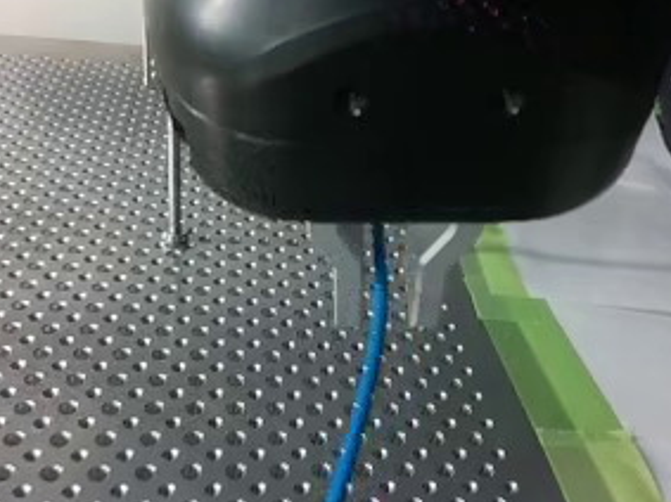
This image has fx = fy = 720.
Next: the point at (39, 309) or the point at (81, 155), which is closer to the camera?
=> The point at (39, 309).
